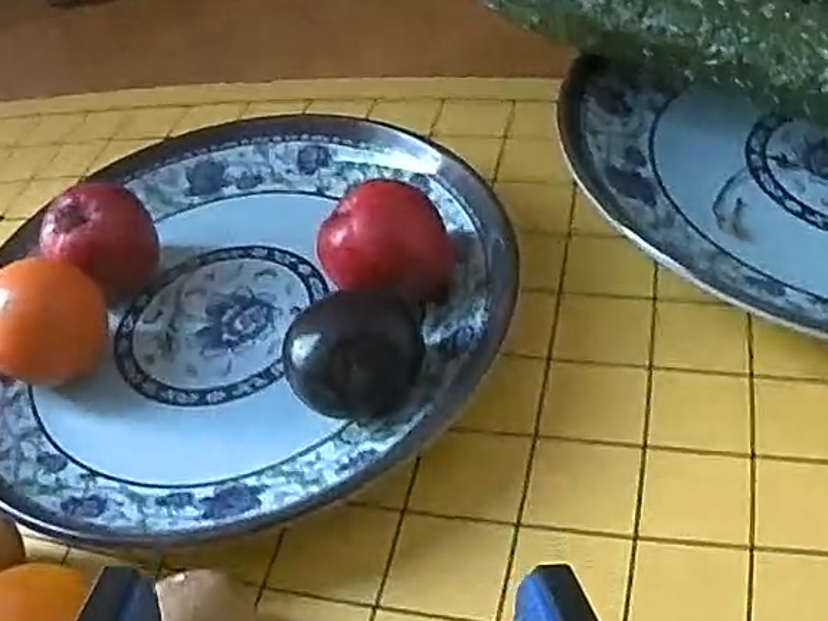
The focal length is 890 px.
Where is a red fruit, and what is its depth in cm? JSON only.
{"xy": [383, 232], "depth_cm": 19.4}
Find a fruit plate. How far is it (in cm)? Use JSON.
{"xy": [192, 440], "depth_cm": 19.5}
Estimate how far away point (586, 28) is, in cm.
22.6
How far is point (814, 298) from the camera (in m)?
0.183
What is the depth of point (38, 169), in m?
0.299
